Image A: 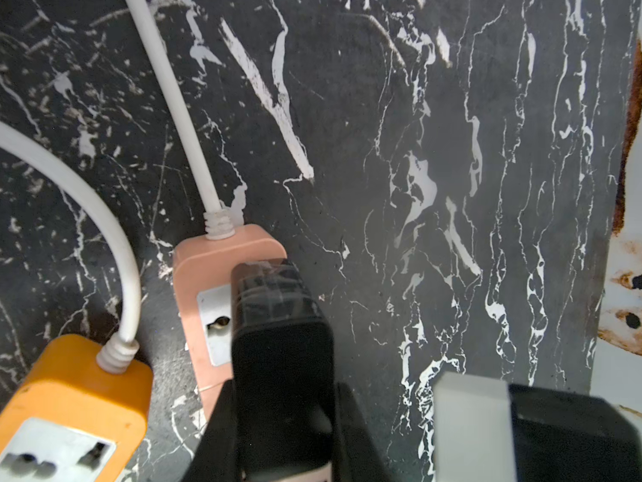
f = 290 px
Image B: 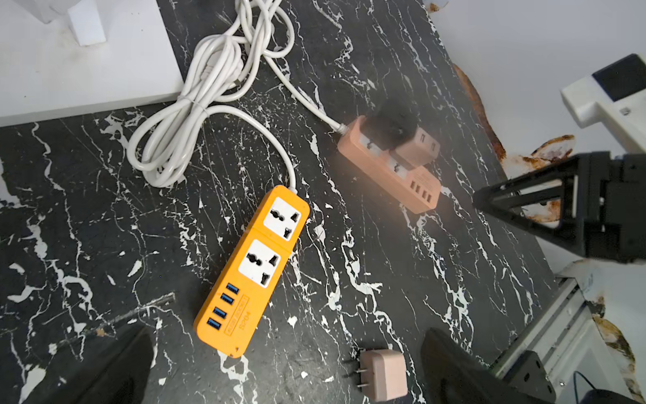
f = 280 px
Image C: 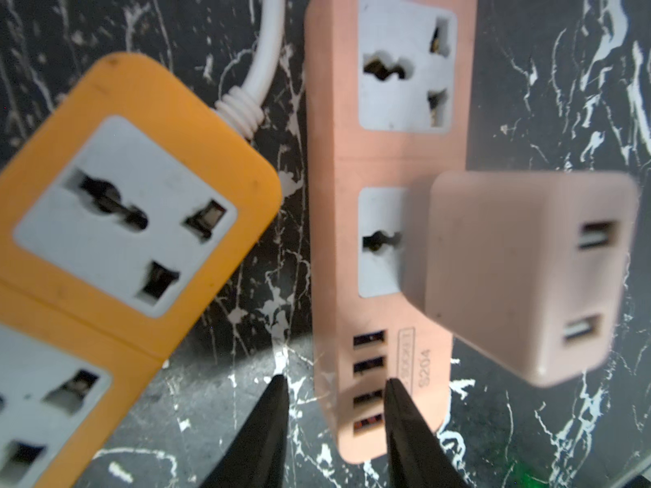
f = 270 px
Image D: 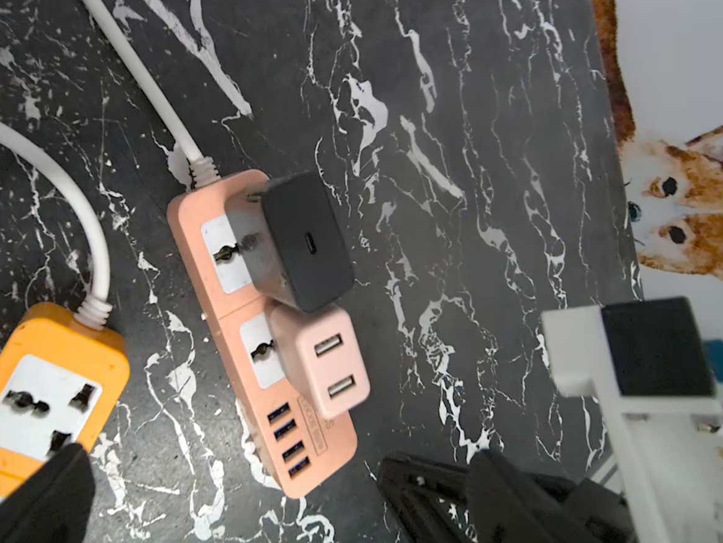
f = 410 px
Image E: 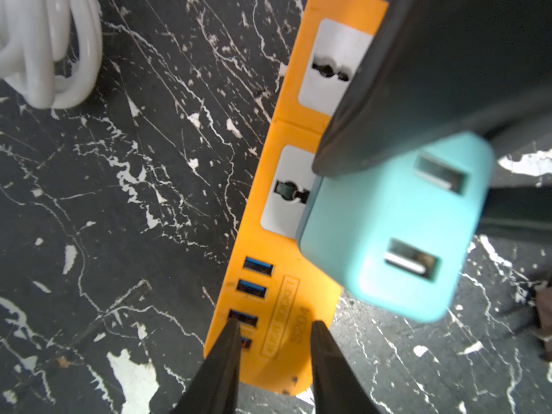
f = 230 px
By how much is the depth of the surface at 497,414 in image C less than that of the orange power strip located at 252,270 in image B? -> 9.0 centimeters
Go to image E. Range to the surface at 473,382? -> Approx. 12.0 centimeters
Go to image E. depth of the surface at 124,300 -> Approx. 11.0 centimeters
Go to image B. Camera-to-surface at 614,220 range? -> Approx. 22.4 centimeters
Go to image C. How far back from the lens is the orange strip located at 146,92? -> Approx. 6.2 centimeters
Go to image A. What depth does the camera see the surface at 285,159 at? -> Approx. 14.8 centimeters
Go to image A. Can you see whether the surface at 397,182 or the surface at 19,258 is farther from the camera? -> The surface at 397,182
